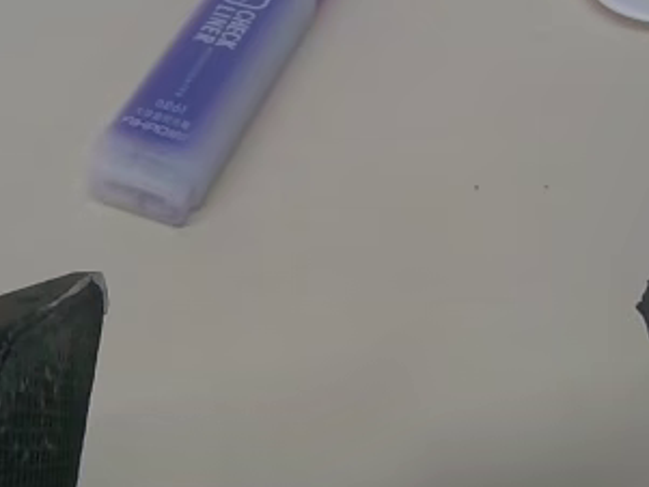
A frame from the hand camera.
Along the camera's viewing axis, pixel x=218, y=238 is 19.3 centimeters out.
Along the camera's viewing axis, pixel x=223, y=93 is 19.9 centimeters out.
Along the camera's viewing axis, pixel x=44, y=199 is 19.6 centimeters out.
Along the camera's viewing axis, pixel x=264, y=80 is 21.1 centimeters out.
Along the camera's viewing axis, pixel x=225, y=3 is 21.7 centimeters out.
Along the camera's viewing axis, pixel x=330, y=80 is 22.5 centimeters out.
By my estimate, pixel x=274, y=149 is 20.9 centimeters from the camera.
